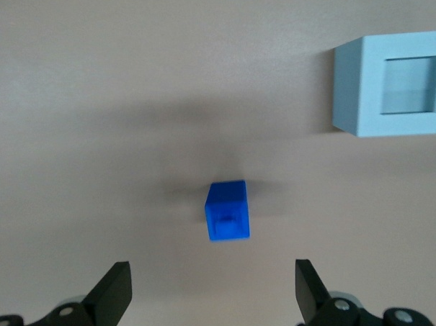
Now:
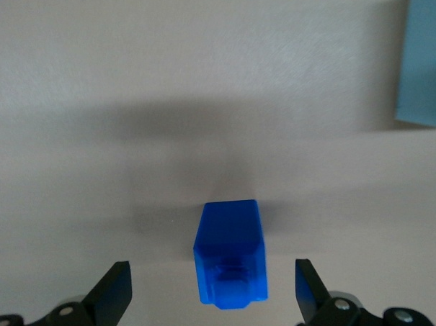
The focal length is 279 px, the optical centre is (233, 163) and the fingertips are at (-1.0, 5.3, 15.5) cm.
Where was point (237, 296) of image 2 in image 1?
[230, 230]
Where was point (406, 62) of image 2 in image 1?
[336, 91]
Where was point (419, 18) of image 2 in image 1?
[341, 65]
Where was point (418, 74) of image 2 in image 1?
[344, 99]
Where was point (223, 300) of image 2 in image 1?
[221, 233]
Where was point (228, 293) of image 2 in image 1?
[225, 229]
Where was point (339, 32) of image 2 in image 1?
[291, 71]
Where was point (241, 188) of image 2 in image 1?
[234, 172]
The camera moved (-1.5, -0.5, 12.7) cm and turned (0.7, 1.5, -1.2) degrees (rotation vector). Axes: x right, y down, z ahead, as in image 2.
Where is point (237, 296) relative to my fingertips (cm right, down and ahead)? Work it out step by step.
Same point in image 1: (230, 230)
Lens distortion: small
Corrected for the turn = (230, 230) rotated by (-0.7, -1.5, 1.2) degrees = (221, 234)
Shift in y = 234 − 296 = -62 px
Pixels from centre = 234 − 163 = 71 px
Depth = (focal length × move down − pixels from centre × move ahead) / shift = (279 × (-0.5) − 71 × 12.7) / (-62) = (-139.5 − 901.7) / (-62) = -1041.2 / (-62) = 16.8 cm
Right of the camera = (x − centre x) × depth / focal length = (237 − 233) × 16.8 / 279 = 0.2 cm
Down from the camera = (y − centre y) × depth / focal length = (296 − 163) × 16.8 / 279 = 8.0 cm
From the fingertips = (right, down, depth) − fingertips = (0.2, 8.0, 16.8) − (-1.0, 5.3, 15.5) = (1.2, 2.7, 1.3) cm
Is that point where the fingertips would close? no
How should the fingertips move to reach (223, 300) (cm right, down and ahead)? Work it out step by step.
Same point in image 1: (221, 233)
Lens distortion: small
Corrected for the turn = (221, 233) rotated by (-0.7, -1.5, 1.2) degrees = (212, 236)
Shift in y = 236 − 300 = -64 px
Pixels from centre = 236 − 163 = 73 px
Depth = (focal length × move down − pixels from centre × move ahead) / shift = (279 × (-0.5) − 73 × 12.7) / (-64) = (-139.5 − 927.1) / (-64) = -1066.6 / (-64) = 16.7 cm
Right of the camera = (x − centre x) × depth / focal length = (223 − 233) × 16.7 / 279 = -0.6 cm
Down from the camera = (y − centre y) × depth / focal length = (300 − 163) × 16.7 / 279 = 8.2 cm
From the fingertips = (right, down, depth) − fingertips = (-0.6, 8.2, 16.7) − (-1.0, 5.3, 15.5) = (0.4, 2.9, 1.2) cm
Is that point where the fingertips would close? no
